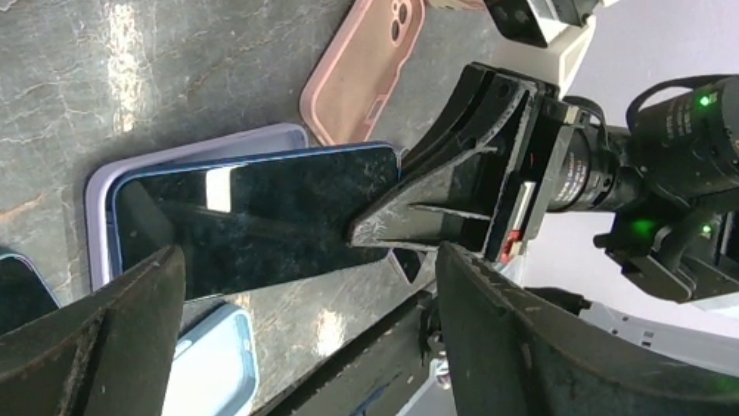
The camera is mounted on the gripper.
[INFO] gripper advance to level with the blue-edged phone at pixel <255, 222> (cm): 8
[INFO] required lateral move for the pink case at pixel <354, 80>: right
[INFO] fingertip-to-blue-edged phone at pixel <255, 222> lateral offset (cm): left by 3
